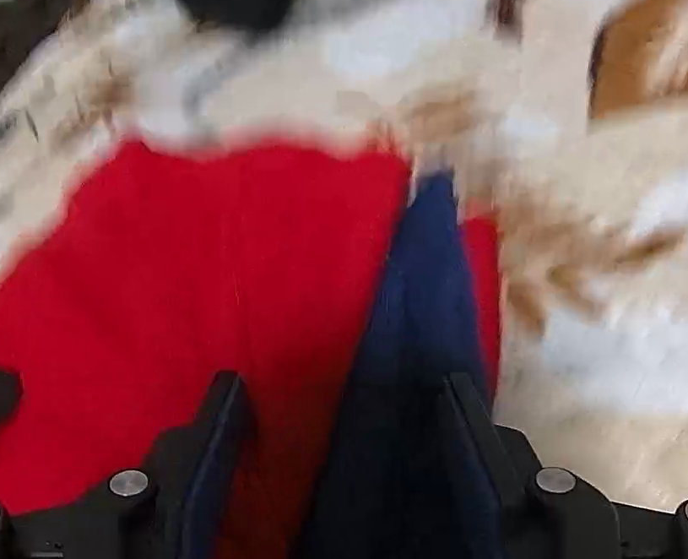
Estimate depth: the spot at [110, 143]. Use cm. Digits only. 36.7
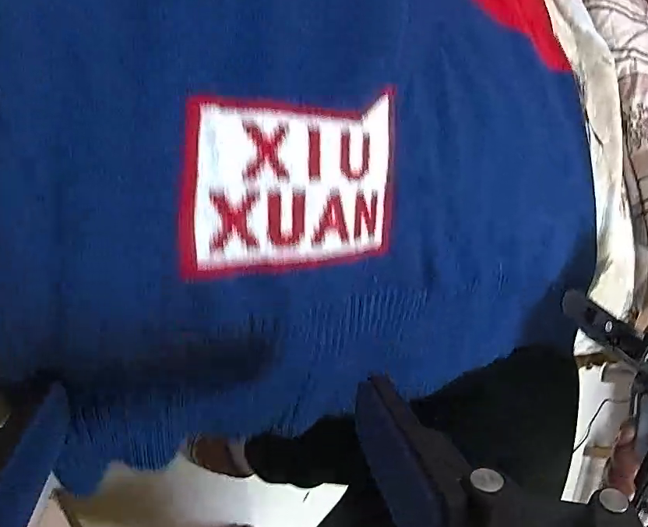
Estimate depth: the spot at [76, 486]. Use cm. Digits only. 11.3
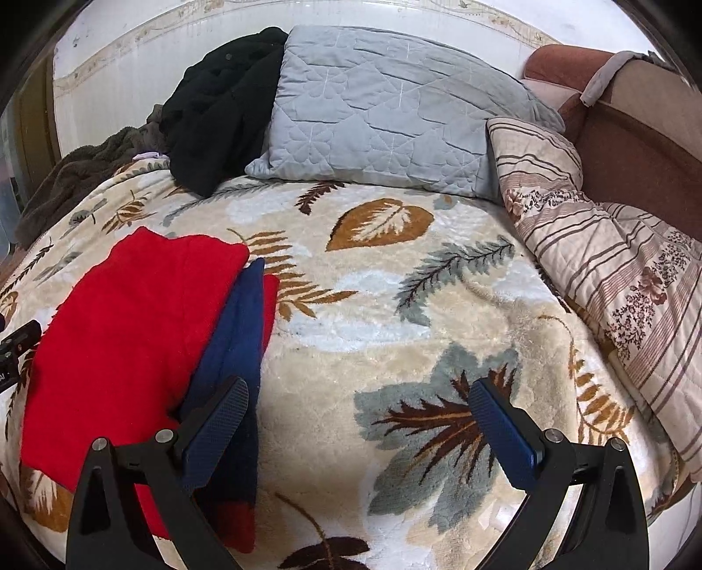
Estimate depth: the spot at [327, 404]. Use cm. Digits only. 17.8
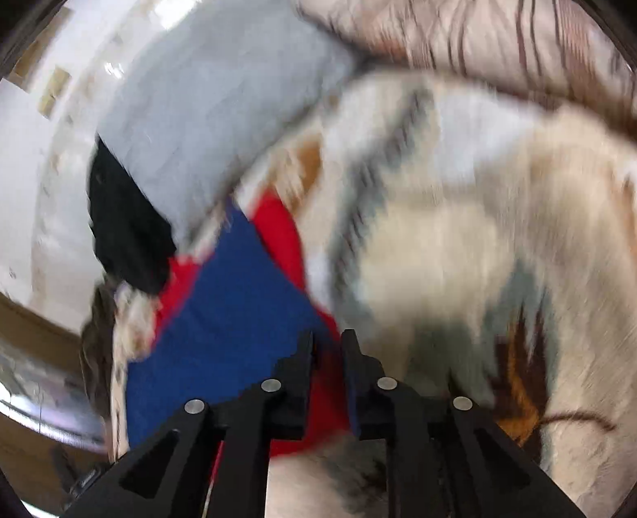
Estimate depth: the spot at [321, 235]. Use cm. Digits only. 19.5
